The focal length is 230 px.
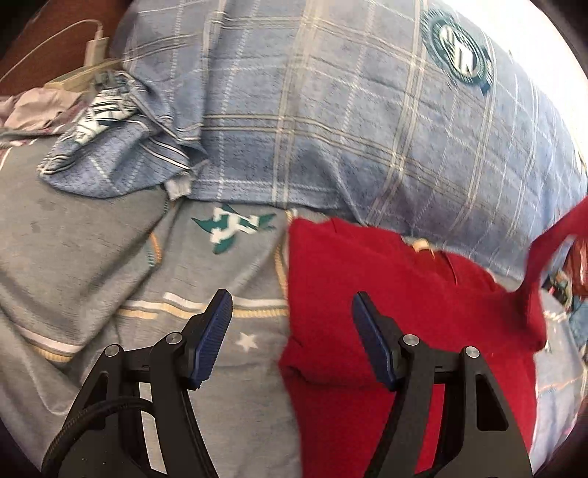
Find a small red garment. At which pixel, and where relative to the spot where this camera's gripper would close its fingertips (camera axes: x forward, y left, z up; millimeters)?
(404, 313), offset (36, -96, -26)

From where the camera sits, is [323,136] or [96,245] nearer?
[96,245]

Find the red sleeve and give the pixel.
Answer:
(551, 243)

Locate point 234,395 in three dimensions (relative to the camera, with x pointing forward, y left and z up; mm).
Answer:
(124, 38, -105)

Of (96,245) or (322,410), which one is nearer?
(322,410)

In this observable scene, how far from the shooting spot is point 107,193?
0.536ft

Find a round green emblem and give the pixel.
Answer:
(459,63)

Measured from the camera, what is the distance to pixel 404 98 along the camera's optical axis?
0.221m

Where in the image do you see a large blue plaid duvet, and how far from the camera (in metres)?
[349,121], 0.239 metres

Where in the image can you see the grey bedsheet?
(92, 265)

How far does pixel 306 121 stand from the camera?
23.4 cm

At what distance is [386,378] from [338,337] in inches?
3.20

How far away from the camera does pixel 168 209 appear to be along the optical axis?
0.247 meters

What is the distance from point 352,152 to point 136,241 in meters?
0.263

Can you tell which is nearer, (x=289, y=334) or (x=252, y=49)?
(x=289, y=334)

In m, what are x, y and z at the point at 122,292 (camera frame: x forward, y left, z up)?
(0.151, 0.144, -0.045)

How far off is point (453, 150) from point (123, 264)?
0.423 m

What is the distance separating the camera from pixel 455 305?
19.2 cm

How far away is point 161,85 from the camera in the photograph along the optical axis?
0.201m

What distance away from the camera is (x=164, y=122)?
0.653ft

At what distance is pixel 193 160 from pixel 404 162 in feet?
0.877

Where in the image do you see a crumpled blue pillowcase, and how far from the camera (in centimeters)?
[110, 147], 15.9 centimeters

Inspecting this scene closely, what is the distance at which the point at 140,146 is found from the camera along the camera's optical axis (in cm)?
20.0
